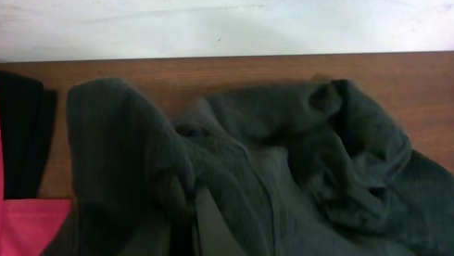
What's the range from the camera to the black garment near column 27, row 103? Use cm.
31 cm
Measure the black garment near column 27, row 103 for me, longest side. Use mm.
123 mm
